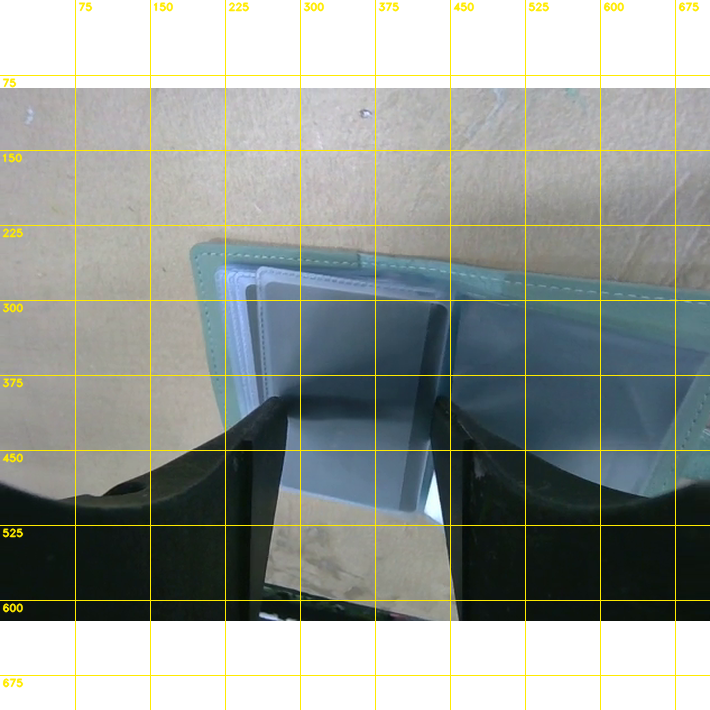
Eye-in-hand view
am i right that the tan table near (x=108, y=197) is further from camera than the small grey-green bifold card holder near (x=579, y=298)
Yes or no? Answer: yes
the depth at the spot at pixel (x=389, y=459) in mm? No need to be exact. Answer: roughly 158 millimeters
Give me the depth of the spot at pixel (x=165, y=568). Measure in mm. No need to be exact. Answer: roughly 61 millimeters
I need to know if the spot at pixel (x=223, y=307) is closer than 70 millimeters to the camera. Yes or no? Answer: no
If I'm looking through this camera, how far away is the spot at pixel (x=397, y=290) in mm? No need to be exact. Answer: roughly 128 millimeters
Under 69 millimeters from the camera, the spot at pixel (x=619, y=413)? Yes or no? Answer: no
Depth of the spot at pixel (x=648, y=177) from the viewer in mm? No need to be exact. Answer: roughly 103 millimeters
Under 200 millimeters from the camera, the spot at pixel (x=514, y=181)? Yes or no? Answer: yes
